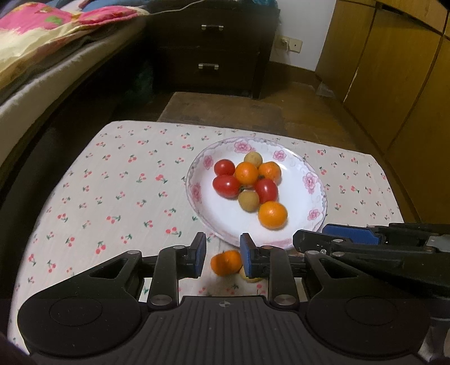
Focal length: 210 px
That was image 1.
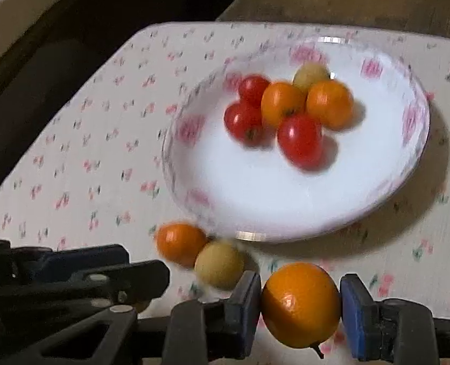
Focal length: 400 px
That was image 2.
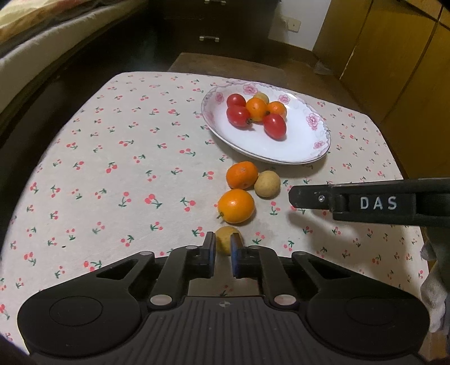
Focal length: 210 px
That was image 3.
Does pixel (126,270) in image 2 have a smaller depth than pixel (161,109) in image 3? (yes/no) Yes
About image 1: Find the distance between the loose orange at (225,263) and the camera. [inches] 8.0 inches
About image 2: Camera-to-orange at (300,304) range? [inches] 5.1 inches
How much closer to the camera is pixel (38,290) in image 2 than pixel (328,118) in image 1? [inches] 35.4 inches
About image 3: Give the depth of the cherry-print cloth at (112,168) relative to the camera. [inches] 8.7 inches
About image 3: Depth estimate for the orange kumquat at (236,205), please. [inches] 7.7 inches
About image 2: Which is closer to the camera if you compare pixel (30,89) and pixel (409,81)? Pixel (409,81)
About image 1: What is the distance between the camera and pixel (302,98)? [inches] 44.9 inches
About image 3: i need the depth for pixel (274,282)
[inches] 2.8 inches
